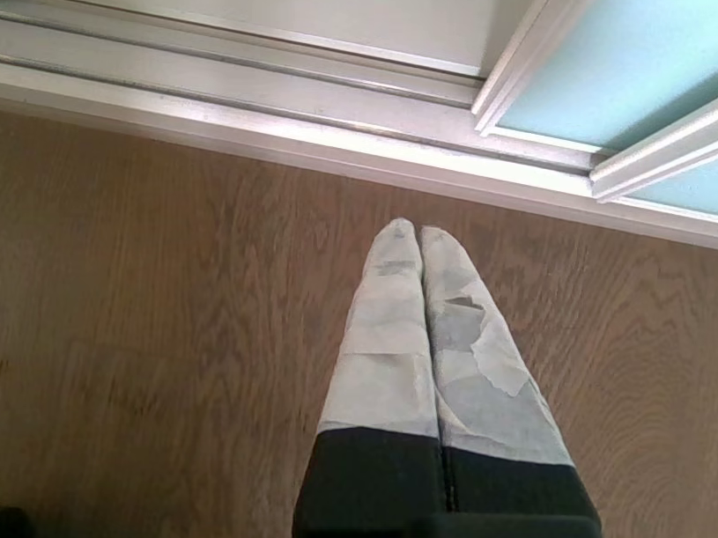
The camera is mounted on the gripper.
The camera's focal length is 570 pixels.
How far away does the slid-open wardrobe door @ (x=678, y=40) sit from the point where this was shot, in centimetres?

Approximately 30 cm

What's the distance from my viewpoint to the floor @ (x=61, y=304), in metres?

Approximately 0.55 m

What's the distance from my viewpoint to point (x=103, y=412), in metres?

Approximately 0.55 m

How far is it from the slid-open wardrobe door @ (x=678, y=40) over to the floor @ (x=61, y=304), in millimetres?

Approximately 546 mm

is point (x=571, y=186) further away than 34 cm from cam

Yes

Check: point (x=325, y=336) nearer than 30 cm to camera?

No

